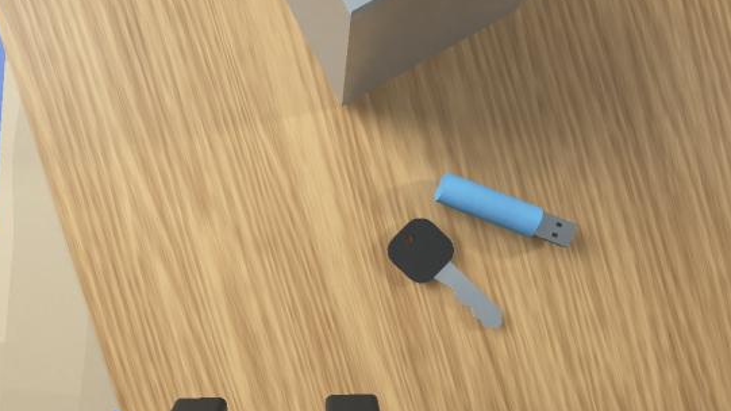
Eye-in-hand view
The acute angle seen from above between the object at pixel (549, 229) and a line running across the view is 21 deg.
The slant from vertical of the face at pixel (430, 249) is 90 deg.
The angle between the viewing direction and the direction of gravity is 4 deg.
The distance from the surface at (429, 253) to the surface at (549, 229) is 3.9 cm.
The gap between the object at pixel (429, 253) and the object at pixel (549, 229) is 0.7 cm.
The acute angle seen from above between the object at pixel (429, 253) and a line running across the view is 44 deg.
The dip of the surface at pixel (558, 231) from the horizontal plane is 0 deg.
